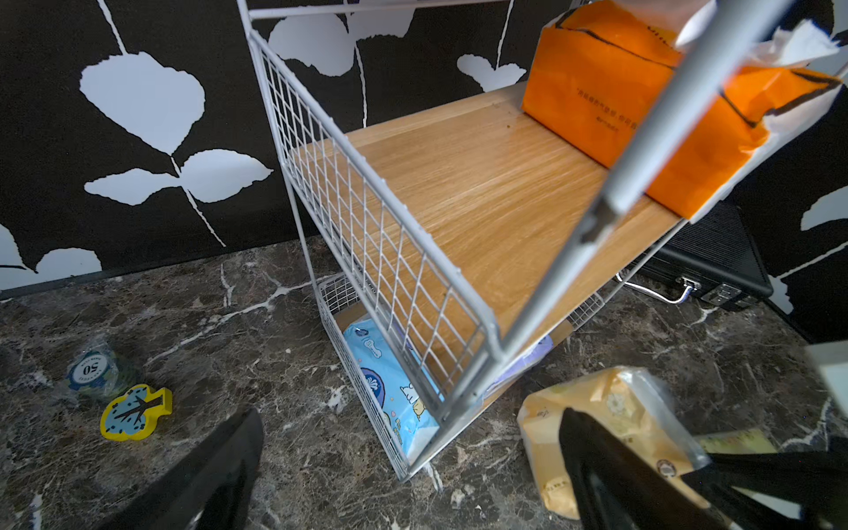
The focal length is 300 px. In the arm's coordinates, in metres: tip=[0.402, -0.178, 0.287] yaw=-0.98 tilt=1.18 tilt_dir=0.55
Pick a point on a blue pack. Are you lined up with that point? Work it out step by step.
Blue pack: pixel (410, 420)
Going straight down, the gripper lands at: (386, 497)
Error right in the image ~ 0.018 m
Error up in the image ~ 0.053 m
Image right, in the arm's axes = (cos(yaw), sin(yaw)) = (cos(-0.98), sin(-0.98)) = (0.557, -0.830)
Image up, in the arm's axes = (-sin(yaw), cos(yaw)) = (0.830, 0.557)
Move = error right * image right + error up * image up = 0.018 * (0.557, -0.830) + 0.053 * (0.830, 0.557) = (0.054, 0.015) m
New position = tip + move = (0.402, -0.178) + (0.054, 0.015) = (0.456, -0.163) m
Distance to move = sqrt(0.054**2 + 0.015**2) = 0.056 m
Lined up (within 0.02 m)? 0.056 >= 0.02, so no
